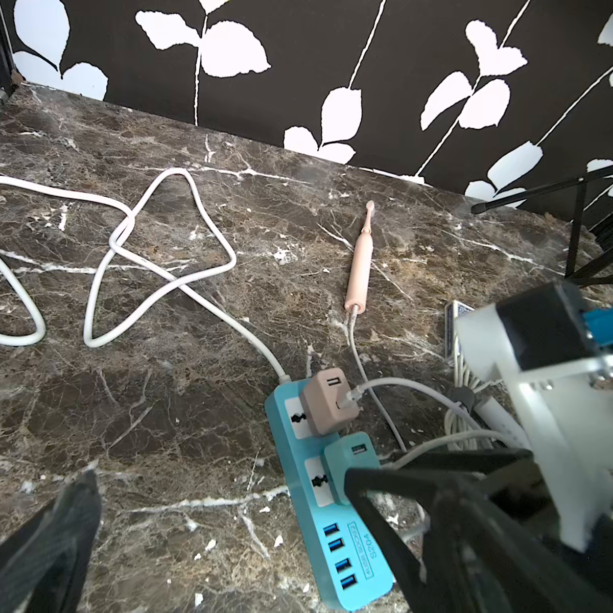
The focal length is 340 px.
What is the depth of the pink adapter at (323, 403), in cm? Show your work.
Physical span ≈ 4.2 cm
Edge pixels: (305, 411), (350, 392)
Span in pixels = √((350 − 305)² + (411 − 392)²) = 49 px
Distance from the camera = focal length × physical span ÷ span in pixels = 340 × 4.2 ÷ 49 = 29.1 cm
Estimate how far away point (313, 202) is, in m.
0.540
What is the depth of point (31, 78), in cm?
54.5
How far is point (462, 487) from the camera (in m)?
0.084
